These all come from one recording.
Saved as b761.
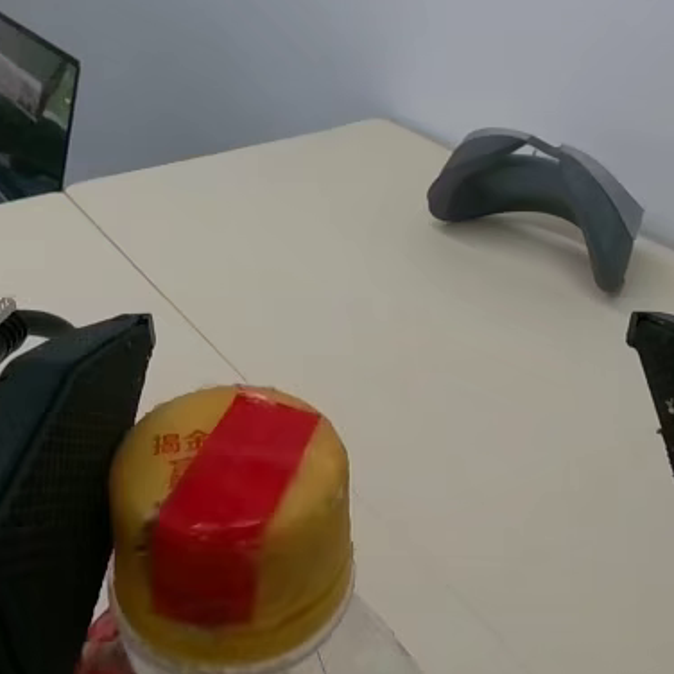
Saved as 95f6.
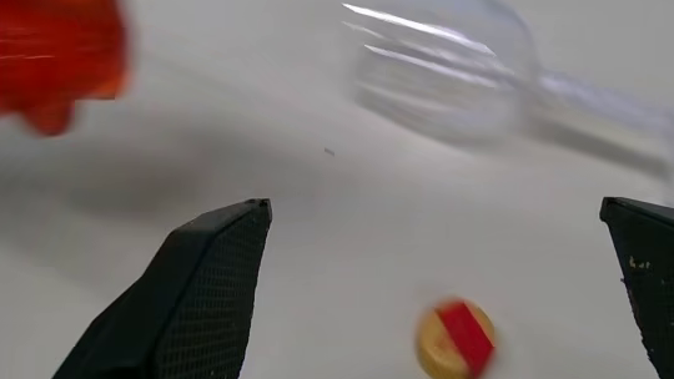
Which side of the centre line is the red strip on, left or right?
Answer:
right
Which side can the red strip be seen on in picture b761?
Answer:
left
